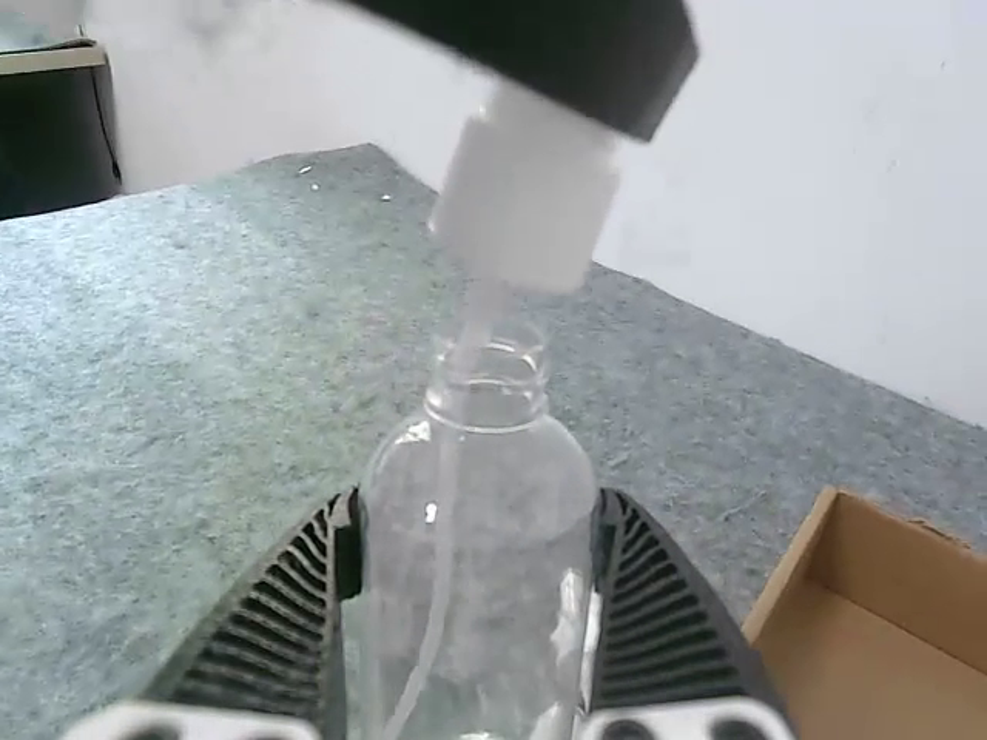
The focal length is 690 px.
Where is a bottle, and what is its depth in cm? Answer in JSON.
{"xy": [478, 492], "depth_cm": 11.4}
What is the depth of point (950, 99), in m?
0.436
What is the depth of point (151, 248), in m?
0.500
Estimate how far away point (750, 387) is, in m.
0.490
